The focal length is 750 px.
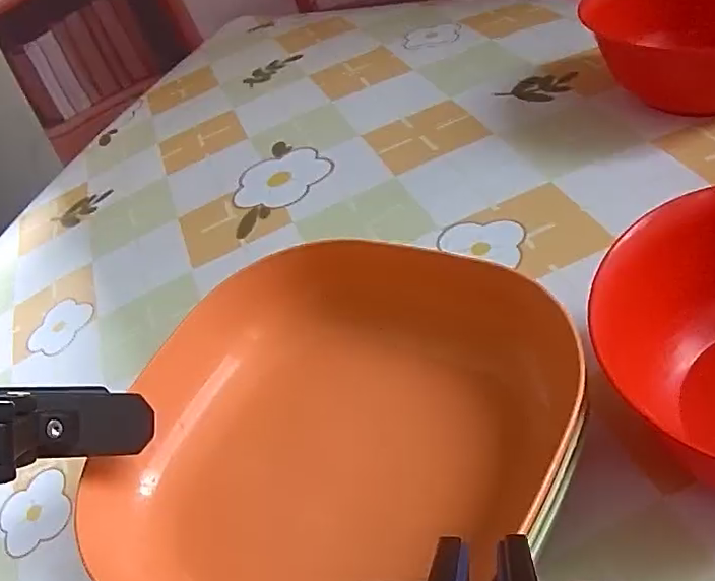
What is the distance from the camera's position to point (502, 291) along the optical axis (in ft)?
0.68

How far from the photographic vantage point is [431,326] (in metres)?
0.22

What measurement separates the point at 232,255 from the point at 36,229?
192mm

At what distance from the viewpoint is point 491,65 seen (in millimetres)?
451

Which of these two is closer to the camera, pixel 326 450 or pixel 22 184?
pixel 326 450

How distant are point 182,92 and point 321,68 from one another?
123mm

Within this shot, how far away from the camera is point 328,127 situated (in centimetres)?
44.9

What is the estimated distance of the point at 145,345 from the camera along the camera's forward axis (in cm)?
34.9

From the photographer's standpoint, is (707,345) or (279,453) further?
(707,345)

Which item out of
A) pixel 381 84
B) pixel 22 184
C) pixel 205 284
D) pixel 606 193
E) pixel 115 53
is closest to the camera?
pixel 606 193

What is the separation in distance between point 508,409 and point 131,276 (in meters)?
0.26

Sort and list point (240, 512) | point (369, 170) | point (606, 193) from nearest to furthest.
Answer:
point (240, 512) < point (606, 193) < point (369, 170)

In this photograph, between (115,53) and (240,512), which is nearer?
(240,512)

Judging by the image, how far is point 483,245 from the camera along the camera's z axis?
325 millimetres

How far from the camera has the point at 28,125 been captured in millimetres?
1213

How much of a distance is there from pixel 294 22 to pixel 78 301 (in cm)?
33.6

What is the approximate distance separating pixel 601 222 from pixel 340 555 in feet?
0.64

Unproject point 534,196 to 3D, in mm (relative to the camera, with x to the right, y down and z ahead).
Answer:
(80, -44, 340)

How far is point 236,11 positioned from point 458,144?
1.355 ft

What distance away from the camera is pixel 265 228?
0.39 meters

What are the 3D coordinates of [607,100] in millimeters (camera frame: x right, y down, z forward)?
(131, -105, 384)

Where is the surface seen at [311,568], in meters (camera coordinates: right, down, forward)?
(-0.013, 0.070, 0.184)

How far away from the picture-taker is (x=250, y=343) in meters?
0.25
